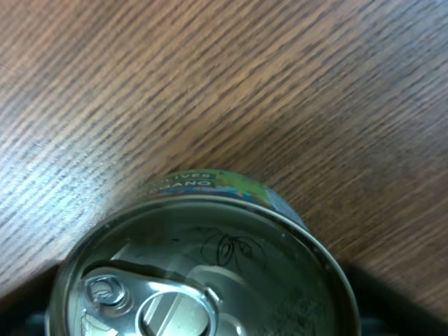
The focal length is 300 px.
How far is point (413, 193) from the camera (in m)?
0.10
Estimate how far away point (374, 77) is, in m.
0.09
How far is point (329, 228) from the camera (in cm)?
10.1
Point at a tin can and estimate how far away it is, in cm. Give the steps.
Pixel: (205, 262)
Endpoints: (71, 252), (328, 252)
Span in the image = 328 - 71 = 257 px
Real span ≈ 6.2 cm
Depth = focal length * real span / span in the image = 300 * 6.2 / 257 = 7.2 cm
